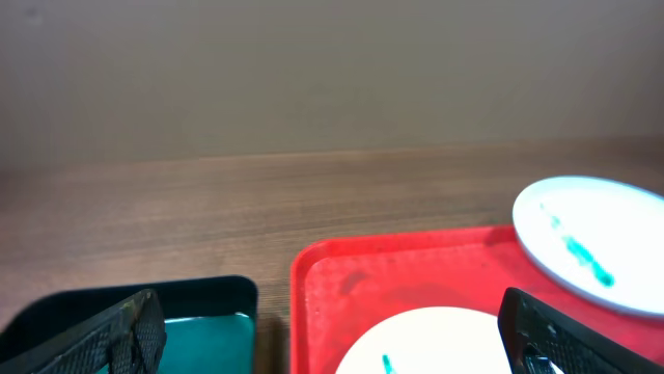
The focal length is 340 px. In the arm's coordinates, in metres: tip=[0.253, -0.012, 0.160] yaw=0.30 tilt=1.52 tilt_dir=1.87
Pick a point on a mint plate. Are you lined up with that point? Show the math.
Mint plate: at (596, 249)
Where the gripper would land, going straight down: below the picture
Error right in the picture ≈ 0.271 m
Error up in the picture ≈ 0.205 m
Picture right, in the arm's axes = (cos(yaw), sin(yaw)) = (cos(0.30), sin(0.30)) = (0.955, 0.296)
Picture up, in the arm's axes = (-sin(yaw), cos(yaw)) = (-0.296, 0.955)
Move = error right * picture right + error up * picture up = 0.271 * (0.955, 0.296) + 0.205 * (-0.296, 0.955) = (0.198, 0.276) m
New position = tip + move = (0.253, -0.012) + (0.198, 0.276) = (0.451, 0.264) m
Length of the move = sqrt(0.198^2 + 0.276^2) = 0.340 m
Lined up (within 0.02 m)? 0.340 >= 0.02, so no
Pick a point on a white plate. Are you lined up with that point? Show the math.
White plate: at (436, 343)
Where the gripper would land, going straight down: below the picture
Error right in the picture ≈ 0.081 m
Error up in the picture ≈ 0.107 m
Picture right, in the arm's axes = (cos(yaw), sin(yaw)) = (cos(0.30), sin(0.30)) = (0.955, 0.296)
Picture up, in the arm's axes = (-sin(yaw), cos(yaw)) = (-0.296, 0.955)
Move = error right * picture right + error up * picture up = 0.081 * (0.955, 0.296) + 0.107 * (-0.296, 0.955) = (0.046, 0.126) m
New position = tip + move = (0.253, -0.012) + (0.046, 0.126) = (0.299, 0.114) m
Length of the move = sqrt(0.046^2 + 0.126^2) = 0.134 m
Lined up (within 0.02 m)? 0.134 >= 0.02, so no
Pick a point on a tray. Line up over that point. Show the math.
Tray: at (342, 275)
Where the gripper would land, going straight down: below the picture
Error right in the picture ≈ 0.009 m
Error up in the picture ≈ 0.188 m
Picture right, in the arm's axes = (cos(yaw), sin(yaw)) = (cos(0.30), sin(0.30)) = (0.955, 0.296)
Picture up, in the arm's axes = (-sin(yaw), cos(yaw)) = (-0.296, 0.955)
Move = error right * picture right + error up * picture up = 0.009 * (0.955, 0.296) + 0.188 * (-0.296, 0.955) = (-0.047, 0.182) m
New position = tip + move = (0.253, -0.012) + (-0.047, 0.182) = (0.206, 0.170) m
Length of the move = sqrt((-0.047)^2 + 0.182^2) = 0.188 m
Lined up already (within 0.02 m)? 0.188 >= 0.02, so no
